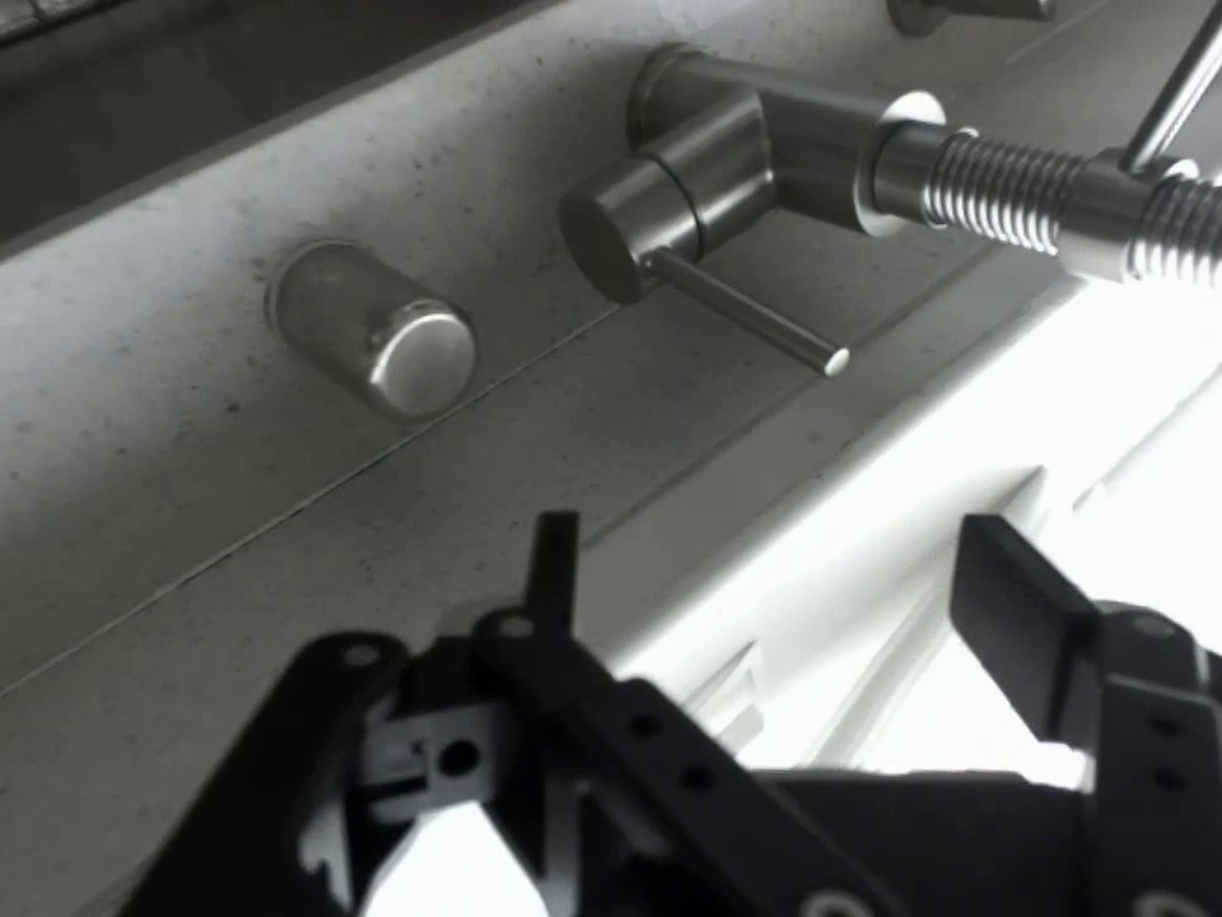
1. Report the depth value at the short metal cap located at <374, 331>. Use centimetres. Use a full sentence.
Along the camera's viewing axis, the short metal cap located at <374, 331> is 28.2 cm out.
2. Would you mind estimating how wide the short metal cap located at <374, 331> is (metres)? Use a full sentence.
The true width of the short metal cap located at <374, 331> is 0.040 m.
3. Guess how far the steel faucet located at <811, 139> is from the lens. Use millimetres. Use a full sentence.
Relative to the camera, the steel faucet located at <811, 139> sits at a depth of 314 mm.
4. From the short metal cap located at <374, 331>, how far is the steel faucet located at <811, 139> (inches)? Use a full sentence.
Taking depth into account, the short metal cap located at <374, 331> and the steel faucet located at <811, 139> are 6.2 in apart.
